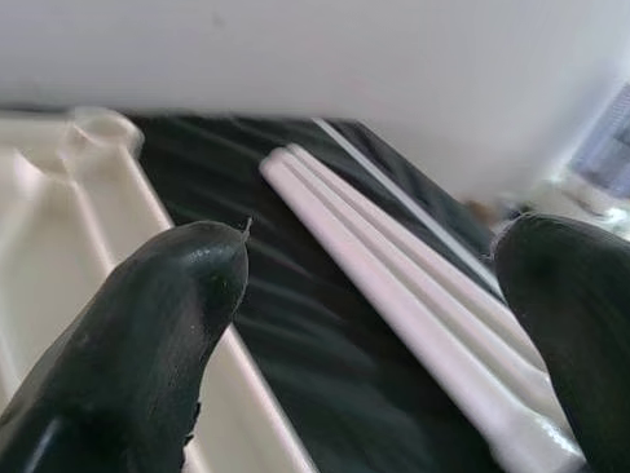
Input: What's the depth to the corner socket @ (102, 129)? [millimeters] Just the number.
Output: 491
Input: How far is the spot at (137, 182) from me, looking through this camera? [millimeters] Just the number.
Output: 445
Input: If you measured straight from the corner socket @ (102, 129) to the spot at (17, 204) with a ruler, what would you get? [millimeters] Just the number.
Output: 121
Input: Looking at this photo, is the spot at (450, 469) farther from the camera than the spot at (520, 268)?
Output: yes
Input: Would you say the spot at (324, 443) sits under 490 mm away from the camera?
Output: yes
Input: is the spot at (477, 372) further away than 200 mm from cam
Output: yes
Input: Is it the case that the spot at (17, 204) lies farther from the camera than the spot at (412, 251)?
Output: no
